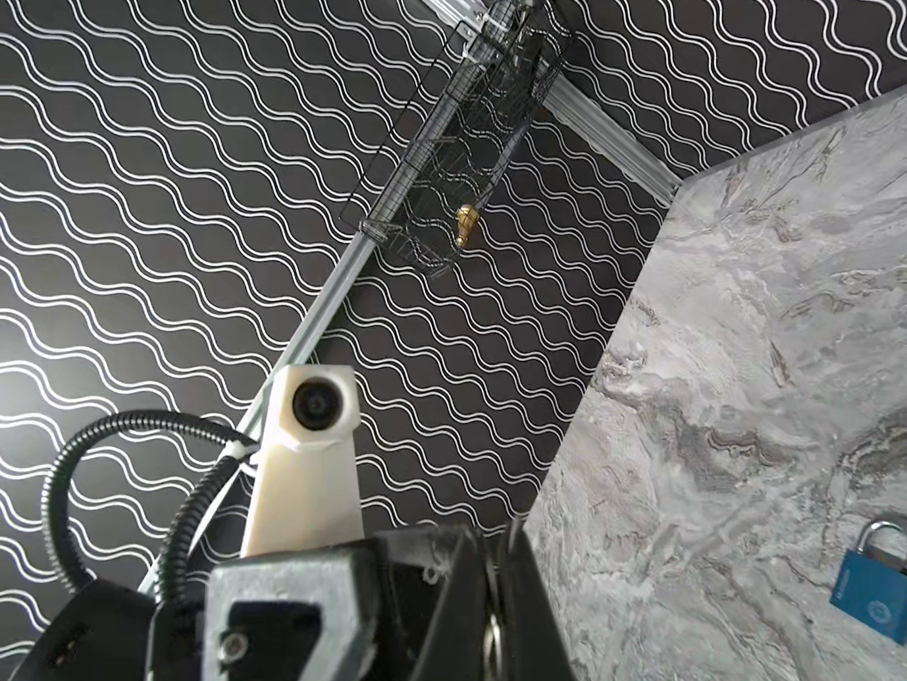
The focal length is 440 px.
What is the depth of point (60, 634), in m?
0.170
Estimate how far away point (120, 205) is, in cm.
53.5
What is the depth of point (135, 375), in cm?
53.2
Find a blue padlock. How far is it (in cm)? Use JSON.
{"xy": [877, 592], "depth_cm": 26.0}
